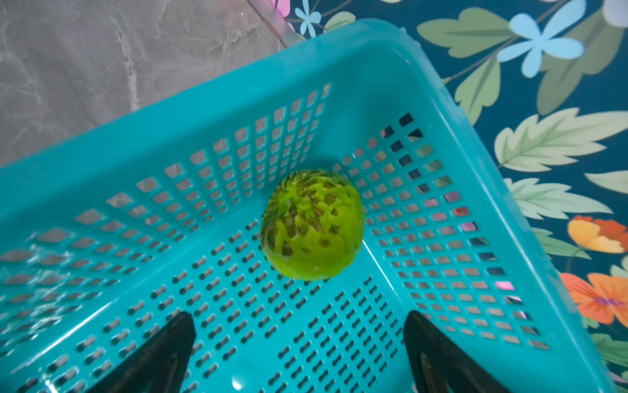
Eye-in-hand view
Quick one: the bare custard apple @ (312, 218) or the teal basket @ (188, 172), which is farther out from the camera?
bare custard apple

Would a 10 centimetres slot accommodate the bare custard apple @ (312, 218) widthwise?
Yes

